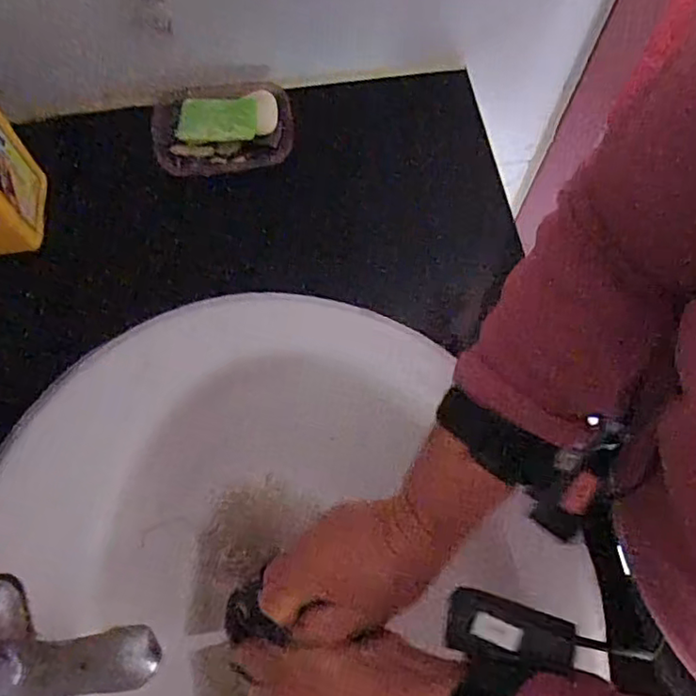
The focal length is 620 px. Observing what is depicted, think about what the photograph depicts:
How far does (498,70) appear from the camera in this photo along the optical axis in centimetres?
69.5

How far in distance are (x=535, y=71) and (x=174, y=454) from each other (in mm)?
560

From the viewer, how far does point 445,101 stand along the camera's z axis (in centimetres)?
63.1

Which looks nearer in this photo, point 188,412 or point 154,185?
point 188,412

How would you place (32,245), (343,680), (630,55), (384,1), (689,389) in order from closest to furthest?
(689,389)
(343,680)
(32,245)
(384,1)
(630,55)

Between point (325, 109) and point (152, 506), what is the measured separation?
15.84 inches

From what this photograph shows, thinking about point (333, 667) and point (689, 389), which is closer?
point (689, 389)

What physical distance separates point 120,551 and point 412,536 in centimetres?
24.9

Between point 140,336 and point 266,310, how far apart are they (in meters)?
0.105

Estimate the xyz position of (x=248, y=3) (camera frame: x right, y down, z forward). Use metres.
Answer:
(-0.089, -0.309, 0.553)

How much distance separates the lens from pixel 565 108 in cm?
73.3

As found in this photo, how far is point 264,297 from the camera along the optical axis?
0.523 meters

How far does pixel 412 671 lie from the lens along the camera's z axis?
371 millimetres

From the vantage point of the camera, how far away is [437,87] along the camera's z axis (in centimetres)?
63.1

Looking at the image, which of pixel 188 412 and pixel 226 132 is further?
pixel 226 132

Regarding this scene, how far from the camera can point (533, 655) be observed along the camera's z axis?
33.5 cm

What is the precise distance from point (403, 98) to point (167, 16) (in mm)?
232

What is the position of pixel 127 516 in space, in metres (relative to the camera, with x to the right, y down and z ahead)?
(-0.178, 0.136, 0.498)

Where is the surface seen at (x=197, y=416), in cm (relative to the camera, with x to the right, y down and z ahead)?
(-12.7, 5.7, 51.9)

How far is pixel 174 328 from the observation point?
0.509 m

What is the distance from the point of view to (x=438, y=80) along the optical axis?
630 mm

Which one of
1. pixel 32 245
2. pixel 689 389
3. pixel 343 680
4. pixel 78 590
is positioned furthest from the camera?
pixel 32 245

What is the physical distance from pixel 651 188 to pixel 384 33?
0.447 meters
